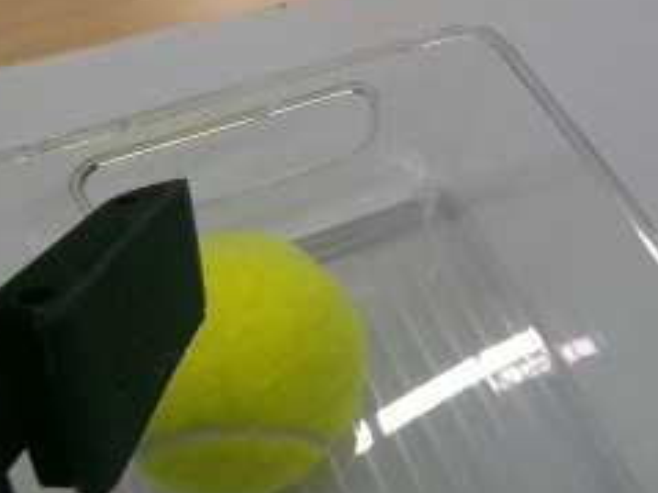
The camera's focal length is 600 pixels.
### In this picture, how far from the camera is the spot at pixel (x=648, y=268)?
A: 841 millimetres B: 418 millimetres C: 208 millimetres
C

### depth of the spot at pixel (x=103, y=97)
A: 264 millimetres B: 180 millimetres
A

### Depth estimate for the spot at pixel (x=1, y=89), please.
A: 268 millimetres B: 539 millimetres C: 134 millimetres
A

### Report the depth value at the spot at pixel (x=326, y=483).
A: 781 millimetres B: 366 millimetres C: 171 millimetres
C

### Where along the depth axis is the spot at pixel (x=458, y=323), counting from the camera?
A: 72 millimetres B: 199 millimetres C: 120 millimetres D: 330 millimetres
B

### the depth at the spot at pixel (x=130, y=389)?
A: 81 millimetres B: 17 millimetres C: 38 millimetres
A

